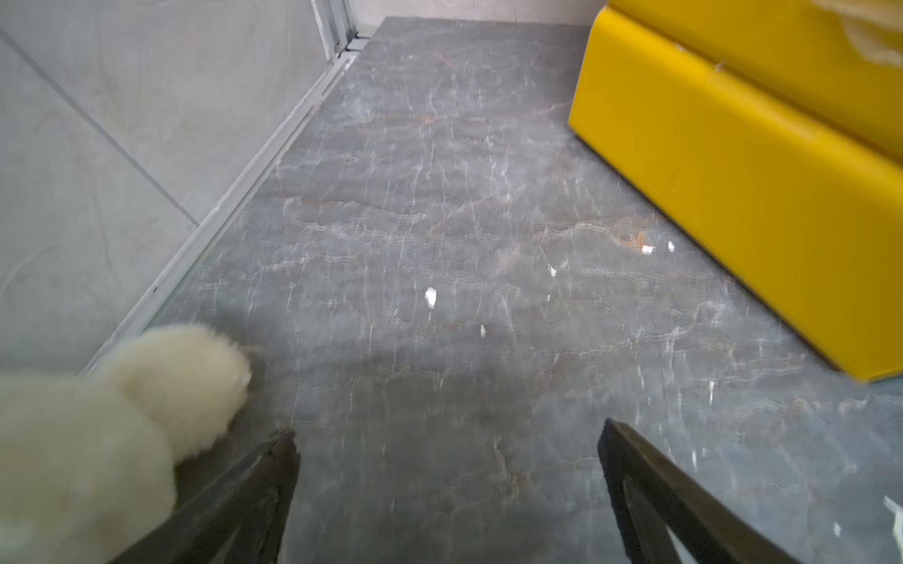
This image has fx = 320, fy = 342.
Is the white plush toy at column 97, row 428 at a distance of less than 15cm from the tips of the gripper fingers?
Yes
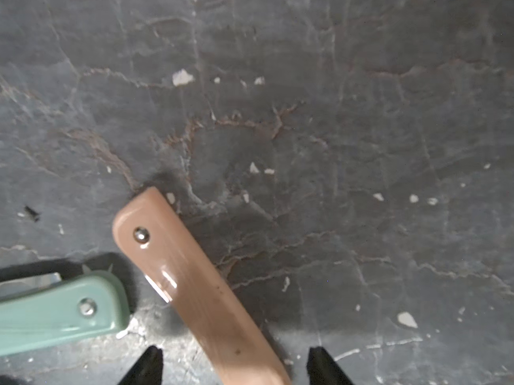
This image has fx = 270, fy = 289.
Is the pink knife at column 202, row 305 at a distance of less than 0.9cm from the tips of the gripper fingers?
No
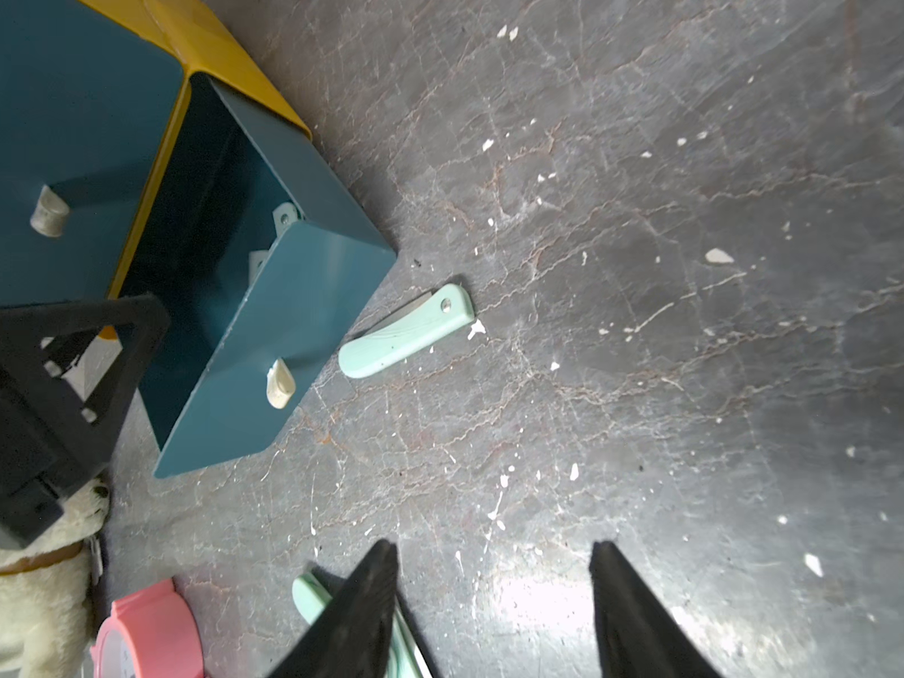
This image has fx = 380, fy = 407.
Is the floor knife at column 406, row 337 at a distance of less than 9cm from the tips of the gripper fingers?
No
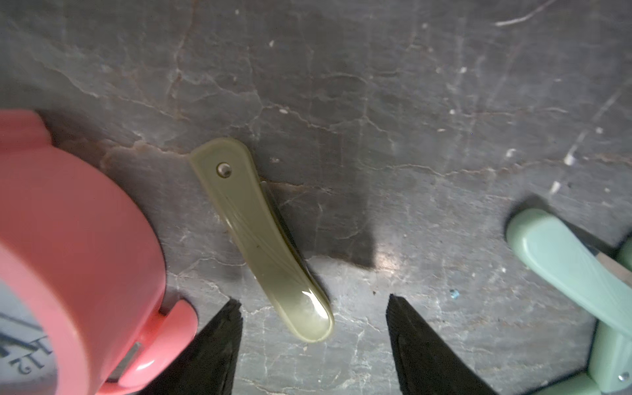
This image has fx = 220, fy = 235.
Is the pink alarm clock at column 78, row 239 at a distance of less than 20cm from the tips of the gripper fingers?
Yes
